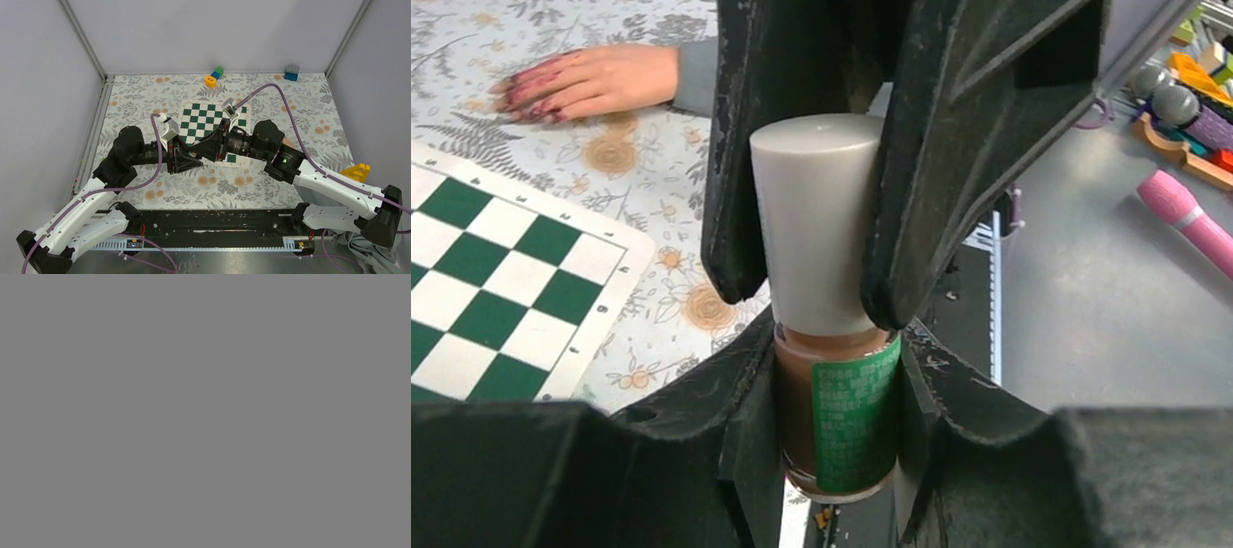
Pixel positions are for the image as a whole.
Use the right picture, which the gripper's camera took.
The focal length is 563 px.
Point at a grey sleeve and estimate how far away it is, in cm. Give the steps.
Position in the image: (697, 77)
Endpoints: (691, 111), (699, 41)
Size in the image = √((699 − 691)² + (111 − 41)²) = 70 px
Physical size ≈ 6.8 cm
Depth = focal length × physical size ÷ size in the image = 563 × 6.8 ÷ 70 = 54.7 cm
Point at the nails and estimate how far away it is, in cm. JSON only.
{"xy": [532, 105], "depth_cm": 48.5}
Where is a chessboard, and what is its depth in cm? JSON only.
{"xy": [422, 288], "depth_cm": 38.9}
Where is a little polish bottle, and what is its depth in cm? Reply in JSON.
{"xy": [839, 411], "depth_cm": 10.5}
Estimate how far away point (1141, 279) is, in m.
0.62
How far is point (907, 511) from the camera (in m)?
0.10
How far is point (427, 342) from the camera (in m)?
0.37
